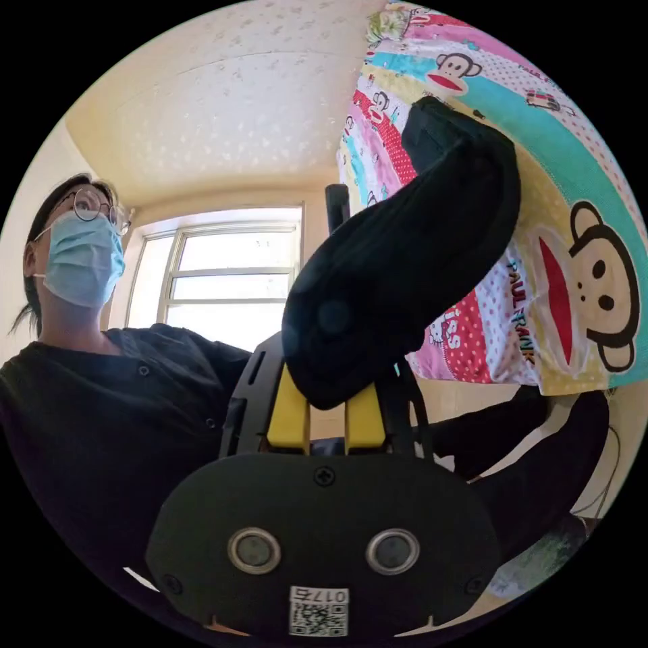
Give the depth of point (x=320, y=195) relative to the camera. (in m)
1.65
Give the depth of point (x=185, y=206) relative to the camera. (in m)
1.46
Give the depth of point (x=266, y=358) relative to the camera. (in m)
0.09
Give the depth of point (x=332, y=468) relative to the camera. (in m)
0.05
